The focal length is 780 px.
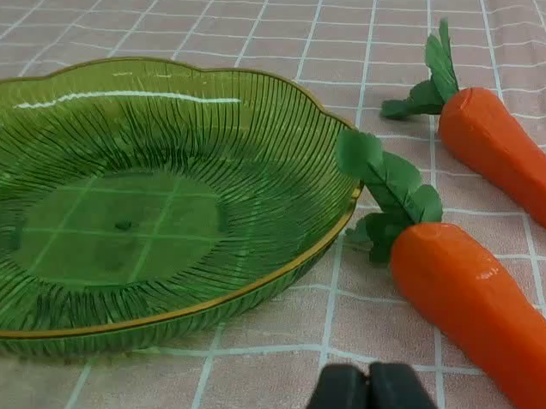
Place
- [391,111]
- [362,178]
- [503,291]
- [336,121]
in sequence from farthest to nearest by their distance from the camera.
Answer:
[391,111] > [336,121] > [362,178] > [503,291]

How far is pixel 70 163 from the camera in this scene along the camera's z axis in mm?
457

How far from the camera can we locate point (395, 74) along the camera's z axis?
0.566 m

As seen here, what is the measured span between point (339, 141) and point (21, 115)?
0.193m

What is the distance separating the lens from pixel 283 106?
0.456 meters

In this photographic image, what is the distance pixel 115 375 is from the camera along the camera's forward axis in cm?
32.8

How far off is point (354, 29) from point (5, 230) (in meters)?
0.342

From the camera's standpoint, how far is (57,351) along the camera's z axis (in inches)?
12.01

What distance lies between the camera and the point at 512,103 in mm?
521

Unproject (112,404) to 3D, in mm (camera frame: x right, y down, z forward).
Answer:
(-63, 80, 315)

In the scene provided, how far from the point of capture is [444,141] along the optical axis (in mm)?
459

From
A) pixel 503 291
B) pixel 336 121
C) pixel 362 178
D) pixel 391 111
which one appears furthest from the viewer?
pixel 391 111

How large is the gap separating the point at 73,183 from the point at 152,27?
24.4 centimetres

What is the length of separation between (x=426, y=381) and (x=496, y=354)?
3.5 cm

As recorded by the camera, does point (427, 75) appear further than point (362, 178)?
Yes

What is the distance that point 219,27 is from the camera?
64.5 cm

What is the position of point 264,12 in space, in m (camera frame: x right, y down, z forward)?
(-0.007, -0.164, 0.673)

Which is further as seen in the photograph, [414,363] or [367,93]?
[367,93]

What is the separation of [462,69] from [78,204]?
298 mm

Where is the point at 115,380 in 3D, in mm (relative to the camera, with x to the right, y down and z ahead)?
(-64, 72, 325)

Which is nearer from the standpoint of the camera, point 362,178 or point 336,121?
point 362,178

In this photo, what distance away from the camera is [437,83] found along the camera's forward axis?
0.479m

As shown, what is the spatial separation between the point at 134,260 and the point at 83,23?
12.88 inches
